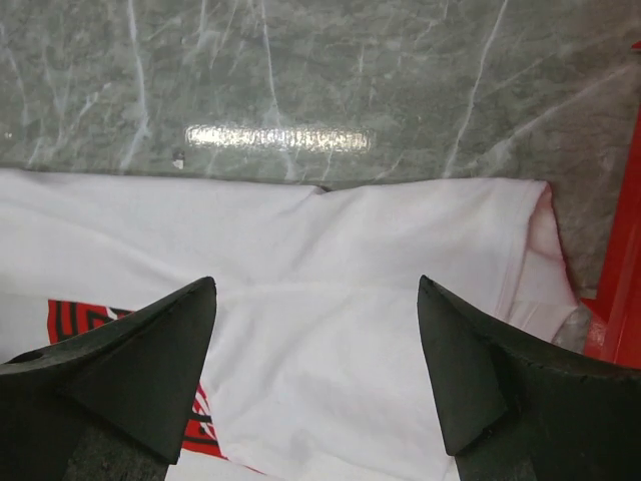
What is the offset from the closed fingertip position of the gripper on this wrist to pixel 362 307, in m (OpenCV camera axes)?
(0.030, 0.031, 0.136)

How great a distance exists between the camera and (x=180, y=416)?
0.114 metres

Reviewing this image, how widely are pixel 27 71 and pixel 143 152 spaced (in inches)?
5.09

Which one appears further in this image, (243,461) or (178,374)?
(243,461)

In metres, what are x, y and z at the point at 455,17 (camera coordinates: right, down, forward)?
(0.078, -0.135, 0.239)

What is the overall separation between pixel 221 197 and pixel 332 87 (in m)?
0.116

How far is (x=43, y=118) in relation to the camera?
334 mm

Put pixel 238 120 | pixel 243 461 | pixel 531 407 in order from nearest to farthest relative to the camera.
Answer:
pixel 531 407 < pixel 238 120 < pixel 243 461

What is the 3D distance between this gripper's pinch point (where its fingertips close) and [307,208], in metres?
0.143

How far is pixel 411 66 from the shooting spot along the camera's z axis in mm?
251

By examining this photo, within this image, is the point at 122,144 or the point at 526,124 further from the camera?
the point at 122,144

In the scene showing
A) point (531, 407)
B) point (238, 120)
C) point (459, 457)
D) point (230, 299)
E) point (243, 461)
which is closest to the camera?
point (531, 407)

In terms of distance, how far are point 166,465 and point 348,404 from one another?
0.222 meters

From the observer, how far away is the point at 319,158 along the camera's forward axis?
278 millimetres

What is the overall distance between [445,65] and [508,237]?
4.57 inches

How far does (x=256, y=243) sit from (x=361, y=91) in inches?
5.21

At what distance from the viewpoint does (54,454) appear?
0.066m

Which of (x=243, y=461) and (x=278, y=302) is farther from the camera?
(x=243, y=461)

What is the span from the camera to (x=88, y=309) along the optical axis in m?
0.359

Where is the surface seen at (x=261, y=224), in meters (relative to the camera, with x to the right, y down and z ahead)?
(-0.050, -0.010, 0.298)

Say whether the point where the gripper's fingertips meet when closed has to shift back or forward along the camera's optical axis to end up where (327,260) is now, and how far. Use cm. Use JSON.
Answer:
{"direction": "forward", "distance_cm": 13.5}

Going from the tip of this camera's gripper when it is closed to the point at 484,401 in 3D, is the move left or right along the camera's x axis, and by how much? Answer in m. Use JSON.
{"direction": "right", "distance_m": 0.038}

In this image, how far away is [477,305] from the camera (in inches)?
10.53

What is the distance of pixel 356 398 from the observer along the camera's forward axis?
305 millimetres

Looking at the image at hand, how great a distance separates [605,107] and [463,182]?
0.089 m

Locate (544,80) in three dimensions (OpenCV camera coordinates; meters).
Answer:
(0.129, -0.094, 0.233)

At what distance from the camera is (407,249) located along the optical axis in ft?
0.890
